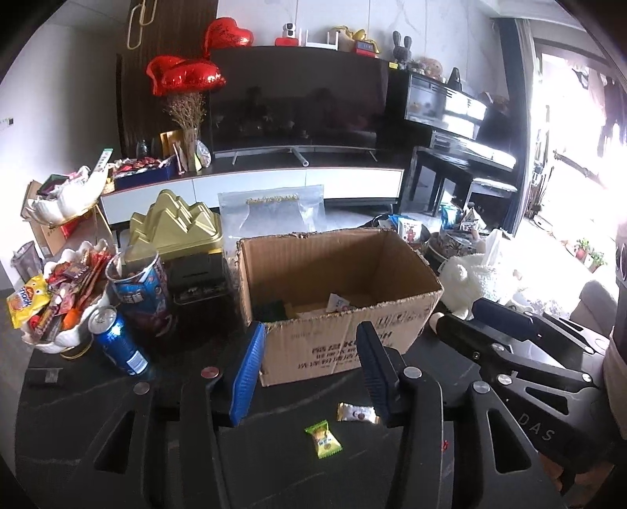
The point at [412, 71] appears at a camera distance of 1.10 metres.
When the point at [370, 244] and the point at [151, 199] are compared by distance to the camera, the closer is the point at [370, 244].
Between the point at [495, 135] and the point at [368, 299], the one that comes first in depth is the point at [368, 299].
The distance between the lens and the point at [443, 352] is 0.35 metres.
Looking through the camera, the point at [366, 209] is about 1.73 metres away.
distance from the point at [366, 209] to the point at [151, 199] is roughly 1.45 metres
